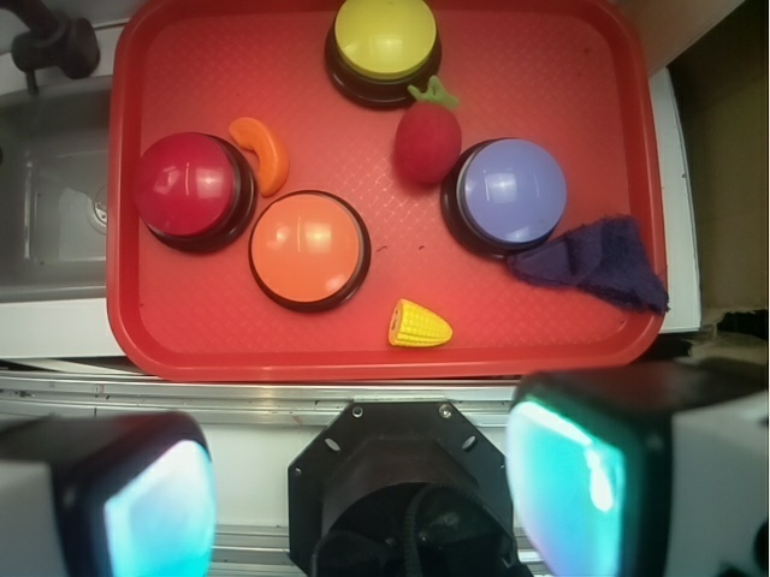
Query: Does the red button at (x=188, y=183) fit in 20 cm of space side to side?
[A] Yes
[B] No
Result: [A] Yes
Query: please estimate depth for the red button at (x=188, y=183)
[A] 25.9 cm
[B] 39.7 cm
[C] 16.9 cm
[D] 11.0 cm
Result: [A] 25.9 cm
